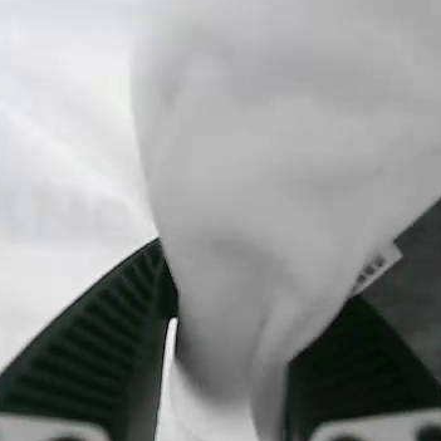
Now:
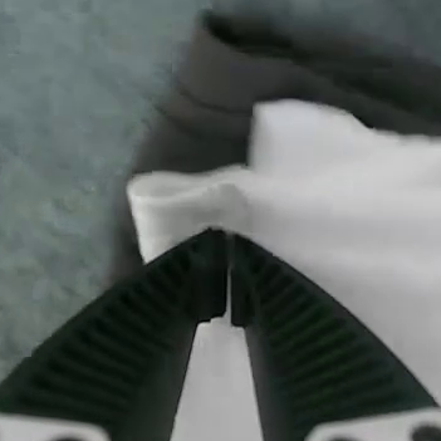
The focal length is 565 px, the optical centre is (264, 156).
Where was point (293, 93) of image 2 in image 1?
out of view
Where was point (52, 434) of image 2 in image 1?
on the gripper
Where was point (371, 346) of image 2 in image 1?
on the gripper
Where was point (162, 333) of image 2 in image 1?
on the gripper
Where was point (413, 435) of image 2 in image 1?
on the gripper
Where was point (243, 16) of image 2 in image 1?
out of view
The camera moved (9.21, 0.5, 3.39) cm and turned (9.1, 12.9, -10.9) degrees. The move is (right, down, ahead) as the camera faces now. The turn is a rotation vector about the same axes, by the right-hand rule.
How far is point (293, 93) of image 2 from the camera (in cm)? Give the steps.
In image 1: out of view, so can't triangulate
Depth by eye ≈ 12.8 cm
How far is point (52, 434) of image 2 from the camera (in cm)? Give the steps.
In image 1: it moves with the camera, so can't triangulate
Depth by eye ≈ 7.3 cm
